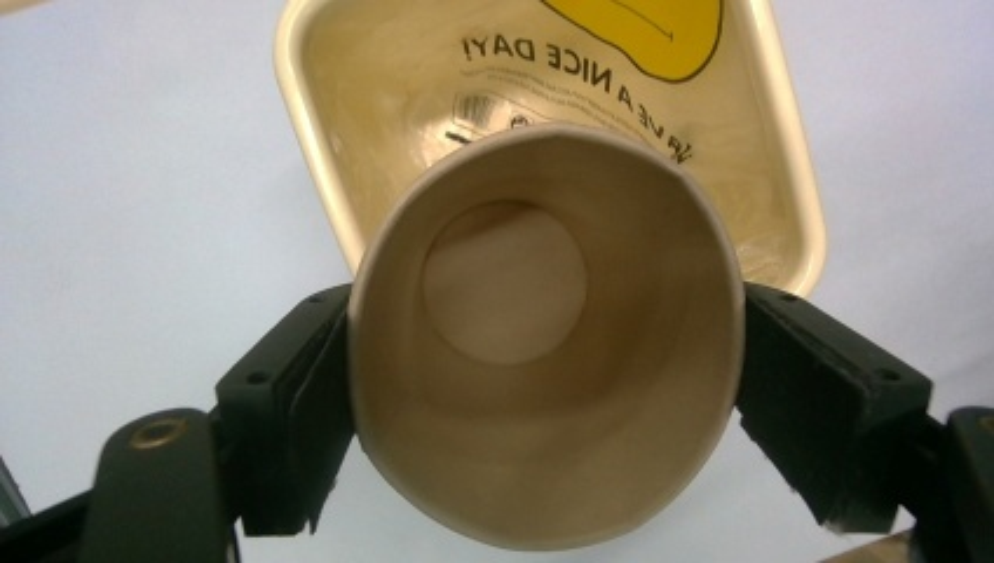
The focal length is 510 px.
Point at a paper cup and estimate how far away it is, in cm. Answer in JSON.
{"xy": [545, 336], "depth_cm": 16.5}
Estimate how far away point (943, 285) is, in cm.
34.8
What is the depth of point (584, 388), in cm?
14.0
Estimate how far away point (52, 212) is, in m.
0.28
